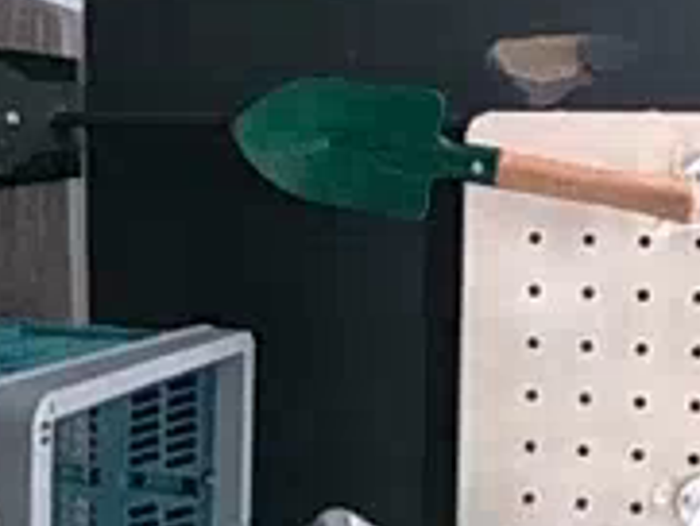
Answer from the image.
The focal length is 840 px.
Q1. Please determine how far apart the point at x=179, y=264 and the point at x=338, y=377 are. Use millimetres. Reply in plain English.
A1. 129 mm

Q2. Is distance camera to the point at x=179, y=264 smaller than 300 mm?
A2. No.

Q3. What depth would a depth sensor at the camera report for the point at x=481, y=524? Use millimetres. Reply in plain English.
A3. Somewhere near 495 mm.

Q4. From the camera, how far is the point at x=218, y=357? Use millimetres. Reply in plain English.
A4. Around 437 mm.

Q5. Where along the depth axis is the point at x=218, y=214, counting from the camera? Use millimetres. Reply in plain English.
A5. Maybe 547 mm.

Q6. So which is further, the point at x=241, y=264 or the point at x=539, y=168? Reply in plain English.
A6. The point at x=241, y=264.

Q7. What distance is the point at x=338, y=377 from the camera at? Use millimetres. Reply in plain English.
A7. About 528 mm.

